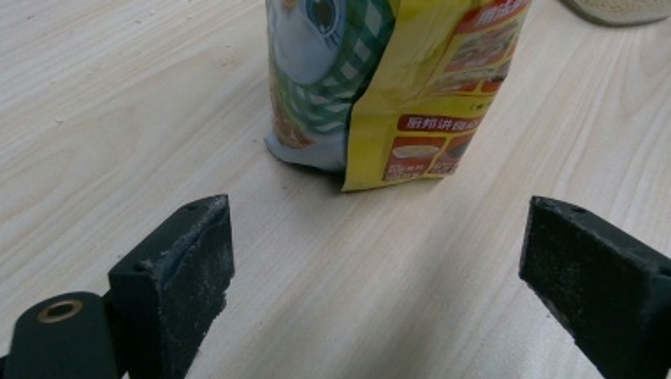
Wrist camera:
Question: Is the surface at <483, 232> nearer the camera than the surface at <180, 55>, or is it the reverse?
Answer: the surface at <483, 232>

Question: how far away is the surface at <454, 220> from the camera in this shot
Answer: 15.0 centimetres

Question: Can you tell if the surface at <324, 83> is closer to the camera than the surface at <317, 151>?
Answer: yes

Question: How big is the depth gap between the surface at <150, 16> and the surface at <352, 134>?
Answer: 9.8 centimetres

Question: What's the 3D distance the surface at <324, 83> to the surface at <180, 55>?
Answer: 13.3 centimetres

